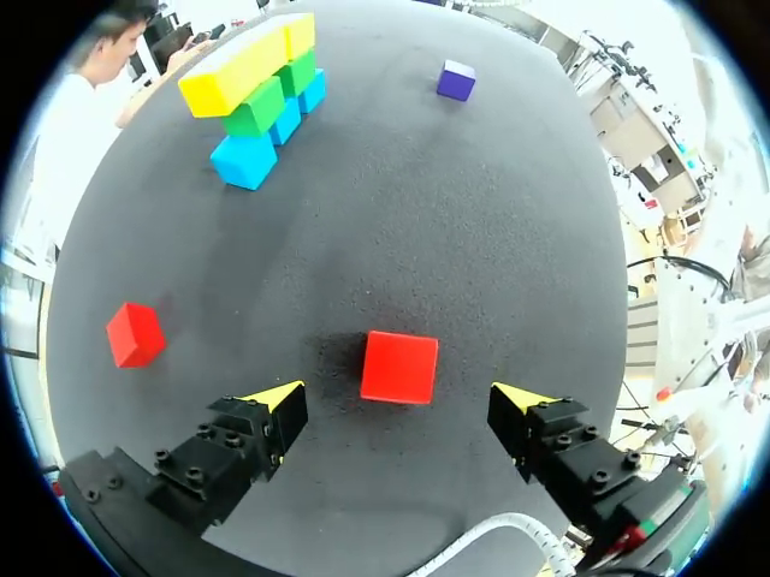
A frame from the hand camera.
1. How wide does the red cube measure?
3.1 centimetres.
